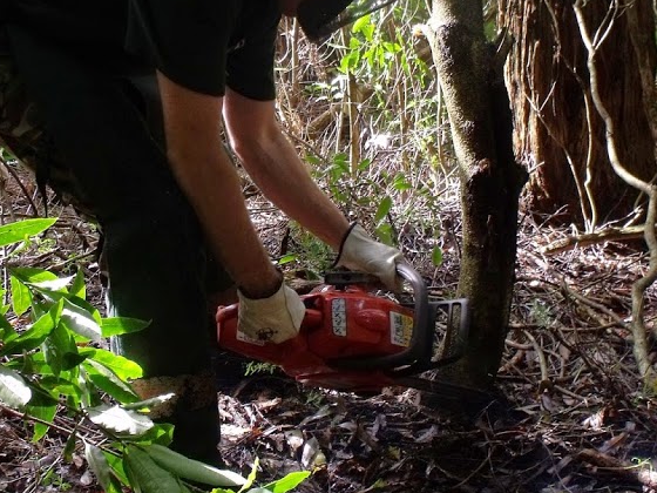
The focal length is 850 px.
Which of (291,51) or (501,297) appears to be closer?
(501,297)

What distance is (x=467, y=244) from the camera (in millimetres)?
2614

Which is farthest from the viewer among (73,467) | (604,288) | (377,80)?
(377,80)

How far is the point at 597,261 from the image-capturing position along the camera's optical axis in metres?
3.99

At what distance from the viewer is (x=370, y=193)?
407cm

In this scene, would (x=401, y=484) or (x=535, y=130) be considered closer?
(x=401, y=484)

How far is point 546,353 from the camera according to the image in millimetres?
3120

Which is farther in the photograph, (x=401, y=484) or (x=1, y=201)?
(x=1, y=201)

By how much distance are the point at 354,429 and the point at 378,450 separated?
0.42 ft

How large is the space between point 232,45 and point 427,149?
2.07 meters

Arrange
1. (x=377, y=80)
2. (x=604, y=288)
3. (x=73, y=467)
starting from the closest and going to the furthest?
1. (x=73, y=467)
2. (x=604, y=288)
3. (x=377, y=80)

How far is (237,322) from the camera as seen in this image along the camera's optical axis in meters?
2.38

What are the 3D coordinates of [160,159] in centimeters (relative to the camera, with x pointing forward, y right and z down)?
(224, -45, -24)

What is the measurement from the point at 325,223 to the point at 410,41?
2.06 metres

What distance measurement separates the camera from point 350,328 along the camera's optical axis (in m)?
2.37

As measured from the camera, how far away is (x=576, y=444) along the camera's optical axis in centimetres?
263

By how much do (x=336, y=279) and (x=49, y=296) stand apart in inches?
46.2

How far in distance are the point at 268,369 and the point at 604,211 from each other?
2.08 m

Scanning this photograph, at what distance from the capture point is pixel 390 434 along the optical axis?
272 cm

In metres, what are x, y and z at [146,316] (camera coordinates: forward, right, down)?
(2.11, -0.46, 0.17)

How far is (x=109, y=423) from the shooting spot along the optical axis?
4.55 feet

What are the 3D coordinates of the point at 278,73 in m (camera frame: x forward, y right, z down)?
(4.99, -0.30, -1.03)

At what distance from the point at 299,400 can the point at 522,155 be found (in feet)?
6.85
